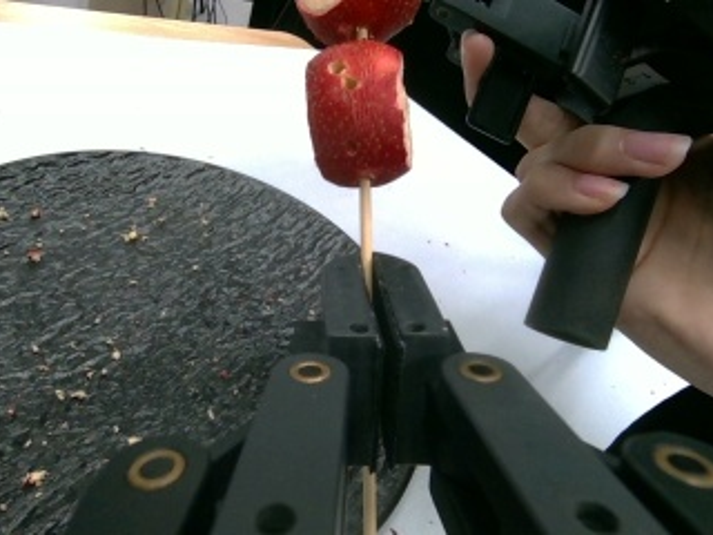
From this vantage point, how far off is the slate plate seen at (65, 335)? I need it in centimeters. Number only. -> 16.6
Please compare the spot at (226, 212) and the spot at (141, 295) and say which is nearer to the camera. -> spot at (141, 295)
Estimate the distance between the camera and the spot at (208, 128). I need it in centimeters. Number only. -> 33.1
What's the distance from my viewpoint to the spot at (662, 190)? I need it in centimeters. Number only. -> 15.8
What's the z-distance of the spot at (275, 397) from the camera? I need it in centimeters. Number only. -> 6.4
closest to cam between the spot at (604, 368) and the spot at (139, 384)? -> spot at (139, 384)
